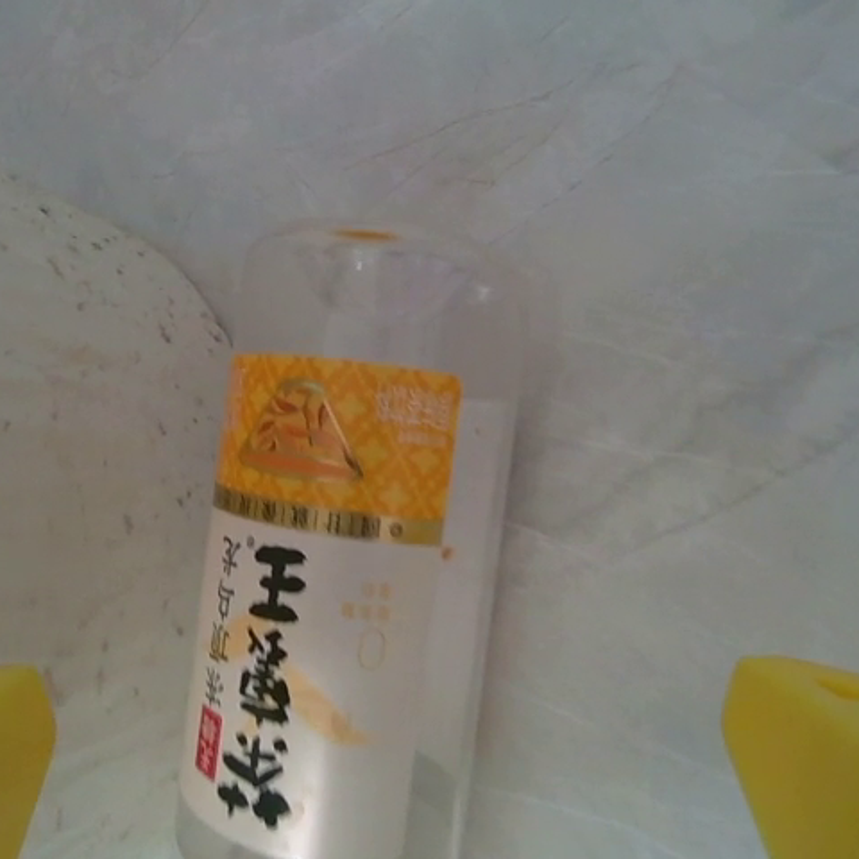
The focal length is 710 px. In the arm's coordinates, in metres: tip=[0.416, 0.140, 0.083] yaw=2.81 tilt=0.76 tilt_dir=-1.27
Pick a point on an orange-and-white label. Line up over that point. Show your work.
Orange-and-white label: pixel (337, 593)
Spot straight below the gripper: (538, 627)
Error right in the picture ≈ -0.017 m
Error up in the picture ≈ 0.012 m
Picture right, in the arm's axes = (cos(yaw), sin(yaw)) = (cos(2.81), sin(2.81)) = (-0.946, 0.326)
Picture up, in the arm's axes = (-sin(yaw), cos(yaw)) = (-0.326, -0.946)
Move = error right × picture right + error up × picture up = -0.017 × (-0.946, 0.326) + 0.012 × (-0.326, -0.946) = (0.012, -0.017) m
New position = tip + move = (0.416, 0.140) + (0.012, -0.017) = (0.428, 0.123) m
Length of the move = √(0.012² + (-0.017)²) = 0.021 m
Lined up already (within 0.02 m)? 0.021 ≥ 0.02, so no
